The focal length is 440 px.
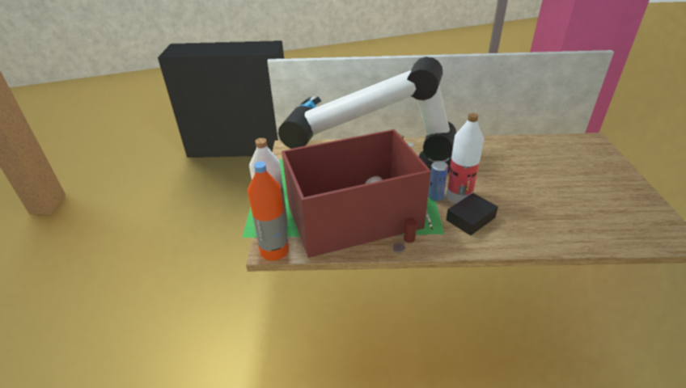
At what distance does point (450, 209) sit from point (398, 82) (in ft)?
1.47

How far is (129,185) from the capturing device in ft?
8.62

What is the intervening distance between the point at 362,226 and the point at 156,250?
1.35 meters

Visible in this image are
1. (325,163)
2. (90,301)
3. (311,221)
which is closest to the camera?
(311,221)

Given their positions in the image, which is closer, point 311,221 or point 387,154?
point 311,221

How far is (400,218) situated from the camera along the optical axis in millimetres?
1315

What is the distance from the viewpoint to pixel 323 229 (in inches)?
48.83

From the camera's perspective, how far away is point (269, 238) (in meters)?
1.23

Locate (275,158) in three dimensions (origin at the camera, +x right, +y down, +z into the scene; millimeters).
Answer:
(-195, -104, 1260)

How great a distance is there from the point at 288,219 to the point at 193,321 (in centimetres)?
76.3

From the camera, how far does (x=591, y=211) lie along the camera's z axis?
1420mm

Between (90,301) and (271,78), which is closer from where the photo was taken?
(271,78)

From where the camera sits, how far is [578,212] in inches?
55.86

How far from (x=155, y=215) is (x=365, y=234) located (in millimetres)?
1550

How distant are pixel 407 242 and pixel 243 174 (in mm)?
1607

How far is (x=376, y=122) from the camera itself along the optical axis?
1.93 metres

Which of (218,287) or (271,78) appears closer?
(271,78)

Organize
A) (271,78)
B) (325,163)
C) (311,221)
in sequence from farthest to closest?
1. (271,78)
2. (325,163)
3. (311,221)

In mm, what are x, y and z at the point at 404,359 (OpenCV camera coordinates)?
(235, 637, 1678)

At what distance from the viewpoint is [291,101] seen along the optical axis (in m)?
1.86

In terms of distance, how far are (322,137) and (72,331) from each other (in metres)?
1.34

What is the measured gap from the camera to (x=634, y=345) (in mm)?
1698

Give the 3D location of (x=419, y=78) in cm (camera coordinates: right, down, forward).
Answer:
(24.8, -37.7, 141.4)
